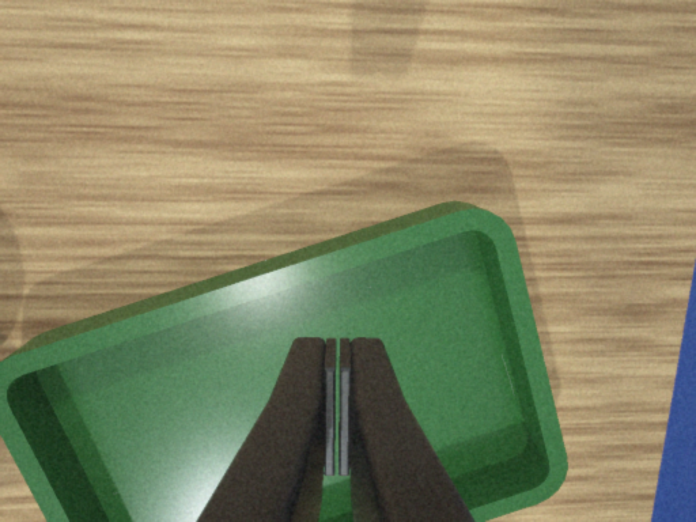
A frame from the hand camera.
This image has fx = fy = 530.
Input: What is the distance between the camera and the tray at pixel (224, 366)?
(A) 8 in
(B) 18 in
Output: (A)
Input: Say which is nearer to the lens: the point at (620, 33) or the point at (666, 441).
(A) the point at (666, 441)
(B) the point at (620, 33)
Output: (B)
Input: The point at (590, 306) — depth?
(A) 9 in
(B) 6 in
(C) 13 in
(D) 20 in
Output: (A)
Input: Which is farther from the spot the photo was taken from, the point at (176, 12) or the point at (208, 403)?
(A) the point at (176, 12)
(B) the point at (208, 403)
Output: (B)
